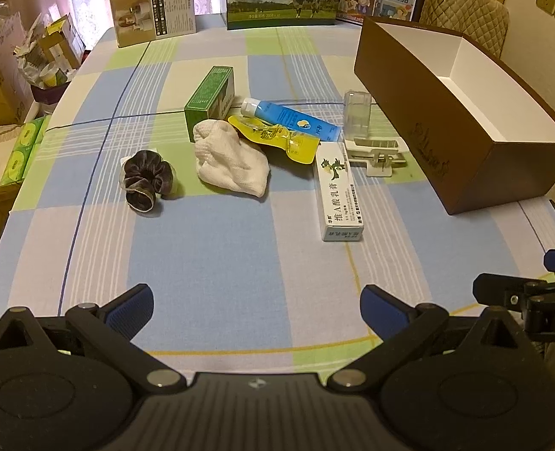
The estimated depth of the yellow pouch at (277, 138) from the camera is 35.1 cm.
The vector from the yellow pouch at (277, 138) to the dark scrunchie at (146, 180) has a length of 15.2 cm.
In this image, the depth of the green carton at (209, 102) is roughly 35.2 cm.
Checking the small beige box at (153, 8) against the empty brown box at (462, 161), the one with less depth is the empty brown box.
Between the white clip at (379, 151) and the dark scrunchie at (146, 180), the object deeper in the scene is the white clip.
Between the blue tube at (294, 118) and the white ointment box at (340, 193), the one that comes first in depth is the white ointment box.
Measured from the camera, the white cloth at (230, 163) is 31.4 cm away.
